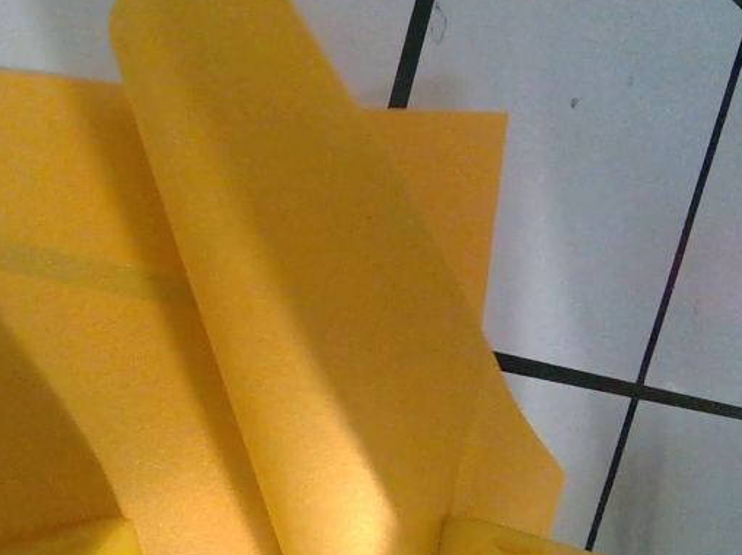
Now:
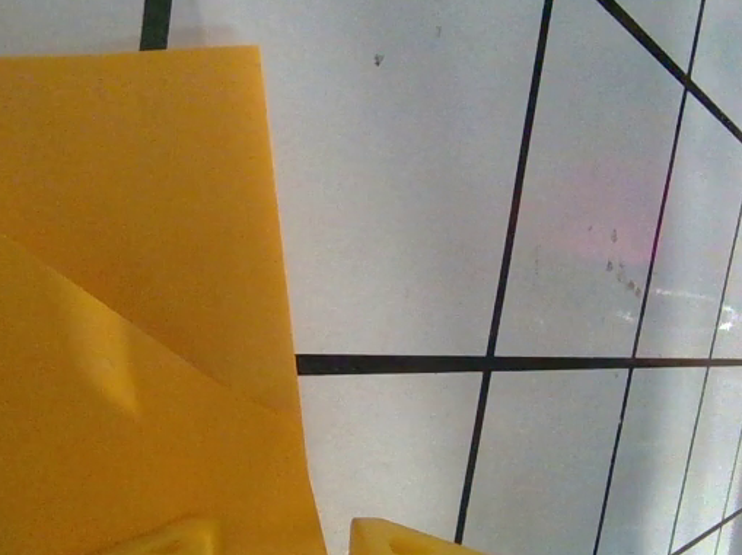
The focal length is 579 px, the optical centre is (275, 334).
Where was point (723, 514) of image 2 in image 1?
out of view
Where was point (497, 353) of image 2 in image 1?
[646, 383]
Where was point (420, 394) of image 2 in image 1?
[570, 407]
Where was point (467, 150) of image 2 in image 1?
[642, 190]
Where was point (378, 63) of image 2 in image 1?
[573, 106]
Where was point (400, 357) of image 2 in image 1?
[556, 370]
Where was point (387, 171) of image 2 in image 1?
[568, 201]
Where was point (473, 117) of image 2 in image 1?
[651, 160]
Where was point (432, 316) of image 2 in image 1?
[590, 338]
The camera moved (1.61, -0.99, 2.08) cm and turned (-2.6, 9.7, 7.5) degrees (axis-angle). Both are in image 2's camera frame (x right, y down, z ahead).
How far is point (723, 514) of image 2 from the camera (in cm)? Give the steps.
Same point in image 1: out of view, so can't triangulate
Depth by eye ≈ 34.8 cm
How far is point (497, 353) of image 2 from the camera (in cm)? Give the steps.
Same point in image 1: (646, 383)
Lens distortion: small
Corrected for the turn = (646, 383) rotated by (2.6, -9.7, -7.5) degrees = (521, 315)
Shift in y = 315 - 353 = -38 px
Pixels from centre = 315 - 334 = -19 px
Depth = (focal length · move down - pixels from centre · move ahead) / shift = (579 · (-0.99) - (-19) · 2.08) / (-38) = (-573.21 - (-39.52)) / (-38) = -533.69 / (-38) = 14.0 cm
